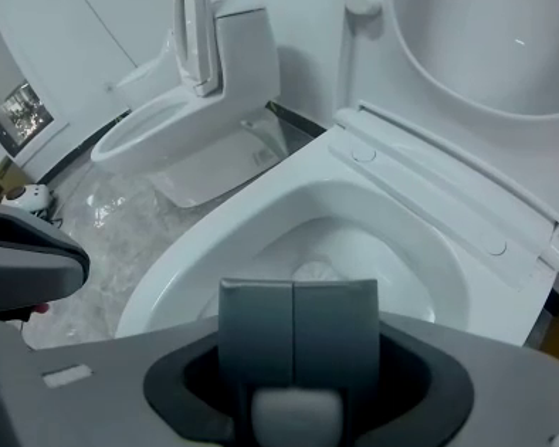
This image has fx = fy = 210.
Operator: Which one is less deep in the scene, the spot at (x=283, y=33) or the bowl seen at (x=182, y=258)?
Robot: the bowl seen at (x=182, y=258)
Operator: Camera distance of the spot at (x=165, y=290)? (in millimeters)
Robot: 241 millimeters
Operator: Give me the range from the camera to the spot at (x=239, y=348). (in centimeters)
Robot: 7.2 centimeters
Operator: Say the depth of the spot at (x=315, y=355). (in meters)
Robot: 0.069 meters
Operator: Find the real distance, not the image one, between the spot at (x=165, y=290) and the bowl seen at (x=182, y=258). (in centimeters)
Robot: 4.2 centimeters
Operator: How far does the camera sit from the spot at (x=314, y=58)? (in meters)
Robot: 0.637 meters
